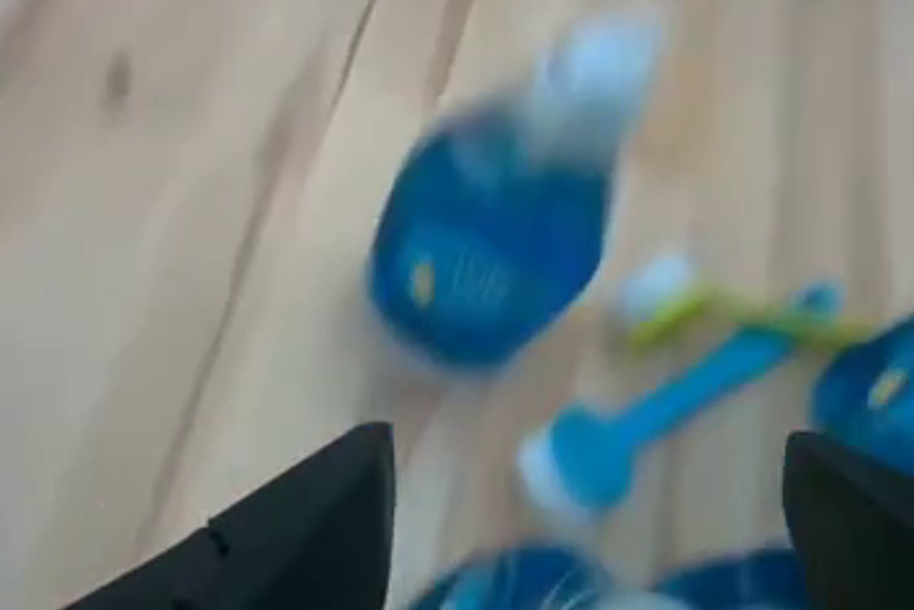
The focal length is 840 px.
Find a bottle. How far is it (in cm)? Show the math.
Position in the image: (485, 256)
Edges: (416, 152), (609, 208)
Span in pixels = √((609 − 416)² + (208 − 152)²) = 201 px
Actual span ≈ 6.7 cm
Distance from the camera = focal length × actual span / span in pixels = 840 × 6.7 / 201 = 28.0 cm
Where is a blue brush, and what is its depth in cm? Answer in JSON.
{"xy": [578, 456], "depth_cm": 32.9}
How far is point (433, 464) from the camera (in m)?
0.334
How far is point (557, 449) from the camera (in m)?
0.326
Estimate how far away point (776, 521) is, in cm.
38.0
